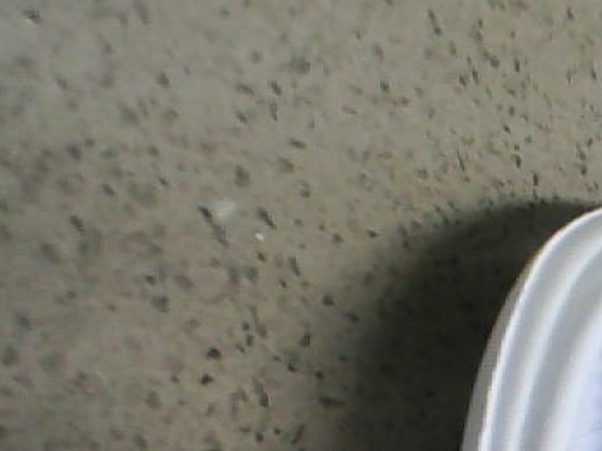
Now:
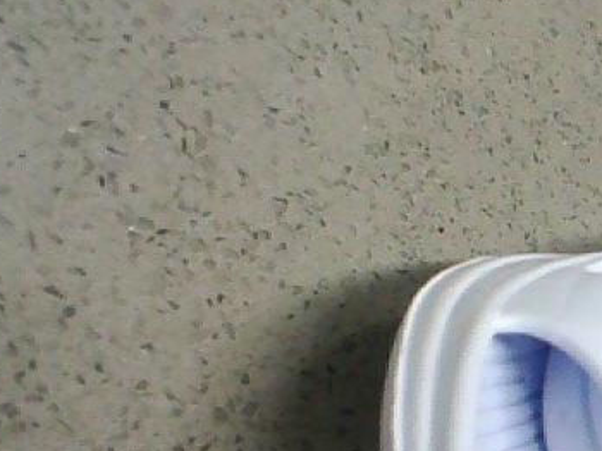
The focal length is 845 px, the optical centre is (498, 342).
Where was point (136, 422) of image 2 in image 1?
[22, 111]
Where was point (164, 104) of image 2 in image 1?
out of view
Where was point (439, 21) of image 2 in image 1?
out of view
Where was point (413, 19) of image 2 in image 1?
out of view
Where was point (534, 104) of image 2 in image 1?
out of view
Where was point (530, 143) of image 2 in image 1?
out of view
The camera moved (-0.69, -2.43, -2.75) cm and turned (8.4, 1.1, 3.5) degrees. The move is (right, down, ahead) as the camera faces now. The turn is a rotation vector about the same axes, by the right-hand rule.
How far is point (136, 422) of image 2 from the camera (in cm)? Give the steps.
In image 1: (22, 111)
Lens distortion: too large to triangulate
Depth ≈ 14.9 cm
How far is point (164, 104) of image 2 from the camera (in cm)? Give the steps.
In image 1: out of view, so can't triangulate
Depth ≈ 17.1 cm
